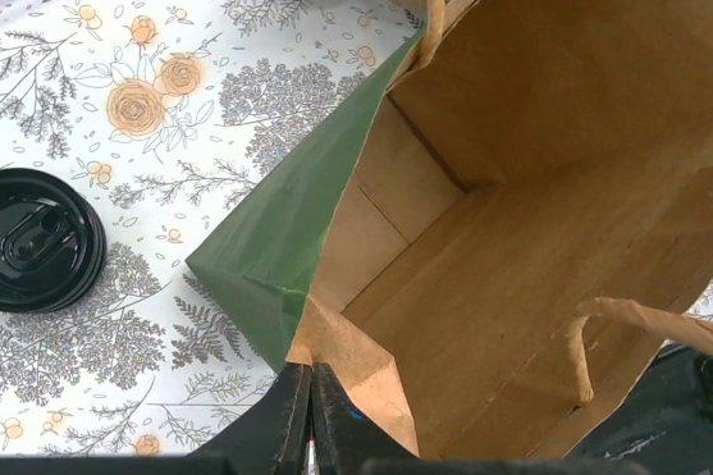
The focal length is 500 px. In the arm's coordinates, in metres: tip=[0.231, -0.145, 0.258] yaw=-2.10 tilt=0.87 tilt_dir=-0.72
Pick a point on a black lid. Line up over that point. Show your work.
Black lid: pixel (22, 241)
Going straight down, the gripper lands at: (243, 325)
Error right in the picture ≈ -0.145 m
Error up in the picture ≈ 0.056 m
Picture right, in the arm's axes = (cos(yaw), sin(yaw)) = (cos(-2.10), sin(-2.10)) = (-0.505, -0.863)
Picture up, in the arm's axes = (-sin(yaw), cos(yaw)) = (0.863, -0.505)
Move = error right * picture right + error up * picture up = -0.145 * (-0.505, -0.863) + 0.056 * (0.863, -0.505) = (0.122, 0.097) m
Target = tip + move = (0.231, -0.145) + (0.122, 0.097) = (0.353, -0.048) m
Distance to move = sqrt(0.122^2 + 0.097^2) = 0.156 m
Lined up already (within 0.02 m)? 0.156 >= 0.02, so no
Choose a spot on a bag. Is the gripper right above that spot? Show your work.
Bag: pixel (545, 170)
Going straight down, the gripper lands at: (243, 325)
Error right in the picture ≈ 0.173 m
Error up in the picture ≈ 0.100 m
Picture right, in the arm's axes = (cos(yaw), sin(yaw)) = (cos(-2.10), sin(-2.10)) = (-0.505, -0.863)
Picture up, in the arm's axes = (-sin(yaw), cos(yaw)) = (0.863, -0.505)
Move = error right * picture right + error up * picture up = 0.173 * (-0.505, -0.863) + 0.100 * (0.863, -0.505) = (-0.001, -0.200) m
Target = tip + move = (0.231, -0.145) + (-0.001, -0.200) = (0.230, -0.345) m
Distance to move = sqrt((-0.001)^2 + (-0.200)^2) = 0.200 m
Lined up (within 0.02 m)? 0.200 >= 0.02, so no
